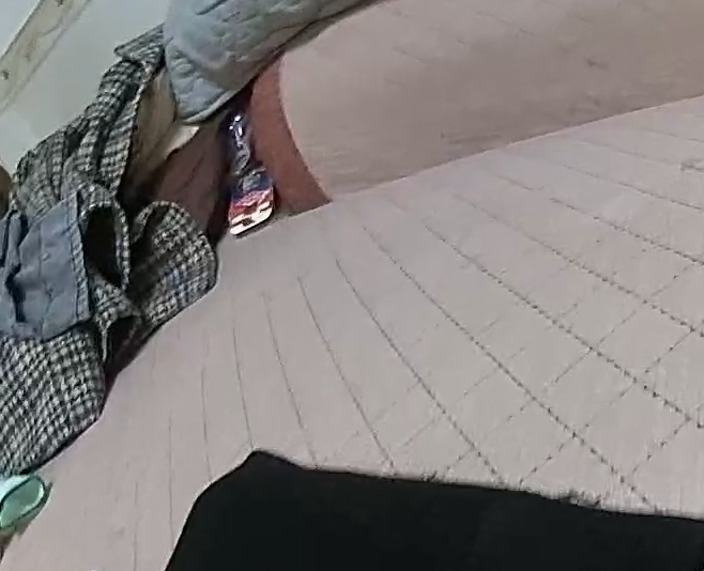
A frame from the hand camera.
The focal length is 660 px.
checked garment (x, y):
(48, 350)
